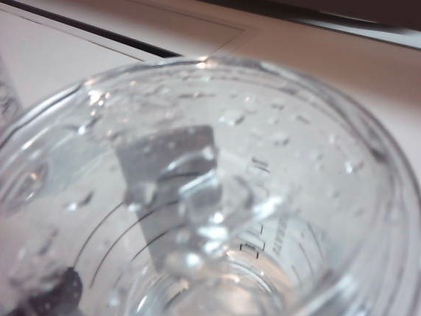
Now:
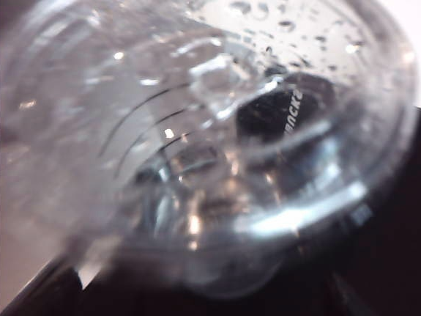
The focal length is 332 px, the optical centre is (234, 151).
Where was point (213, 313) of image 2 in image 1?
out of view
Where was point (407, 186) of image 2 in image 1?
out of view
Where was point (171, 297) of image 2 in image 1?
out of view
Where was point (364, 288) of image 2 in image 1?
out of view
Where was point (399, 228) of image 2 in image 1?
out of view
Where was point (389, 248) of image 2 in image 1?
out of view
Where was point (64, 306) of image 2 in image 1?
on the gripper
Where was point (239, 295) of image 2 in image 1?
out of view
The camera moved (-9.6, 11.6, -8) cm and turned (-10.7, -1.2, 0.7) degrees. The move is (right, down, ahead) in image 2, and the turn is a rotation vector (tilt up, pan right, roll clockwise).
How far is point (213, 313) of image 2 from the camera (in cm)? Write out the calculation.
In image 1: out of view, so can't triangulate
Estimated depth ~ 14.1 cm
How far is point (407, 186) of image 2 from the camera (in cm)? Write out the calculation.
In image 1: out of view, so can't triangulate
Estimated depth ~ 17.2 cm
